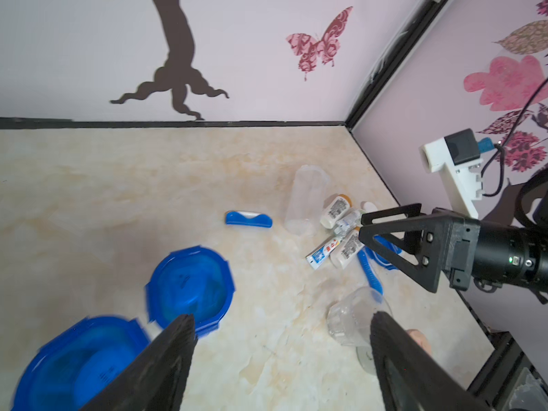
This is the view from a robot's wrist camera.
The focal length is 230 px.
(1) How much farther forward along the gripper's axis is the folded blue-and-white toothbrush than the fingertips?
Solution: 338 mm along the approach axis.
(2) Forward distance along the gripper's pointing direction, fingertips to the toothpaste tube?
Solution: About 333 mm.
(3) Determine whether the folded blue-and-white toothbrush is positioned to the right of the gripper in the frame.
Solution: no
